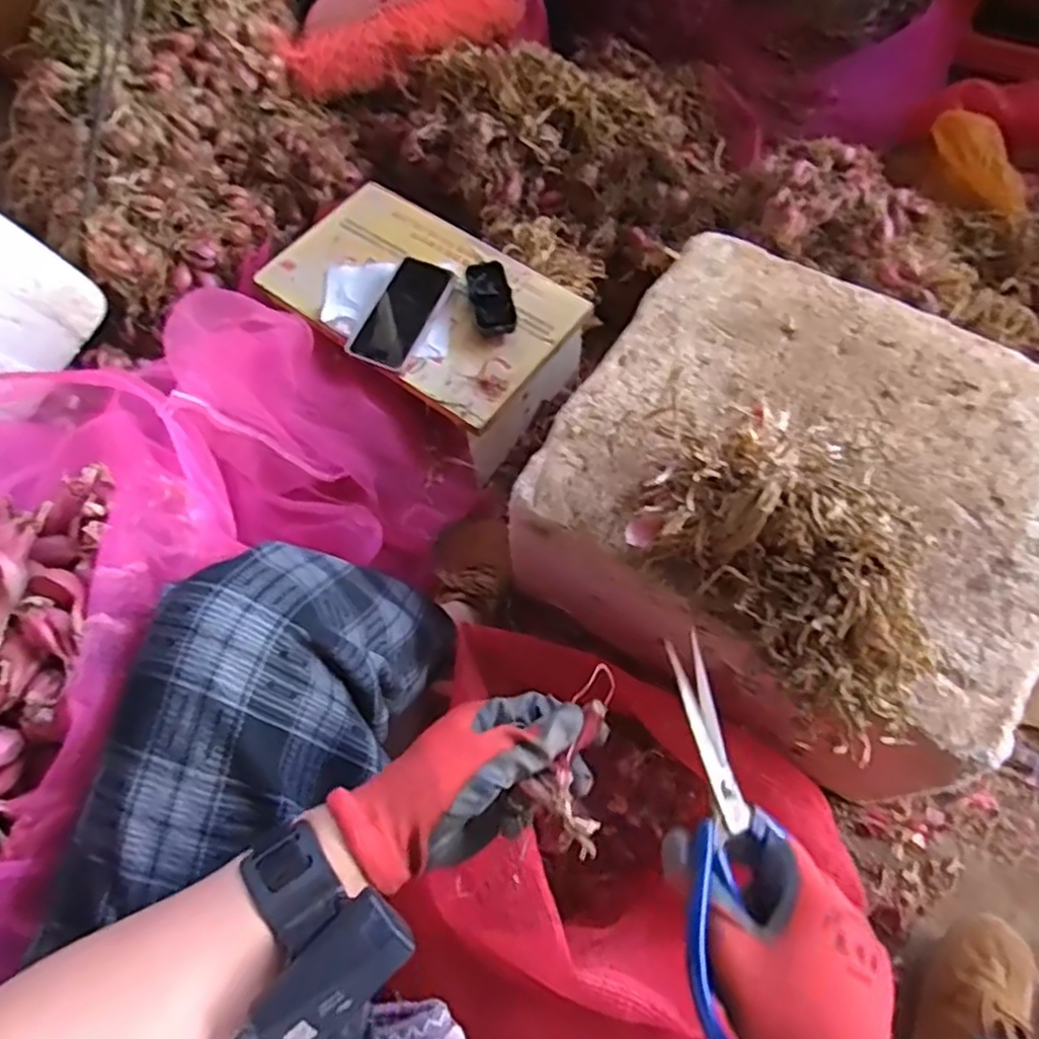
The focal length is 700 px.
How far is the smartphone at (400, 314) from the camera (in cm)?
86.4
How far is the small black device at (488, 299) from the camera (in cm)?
84.8
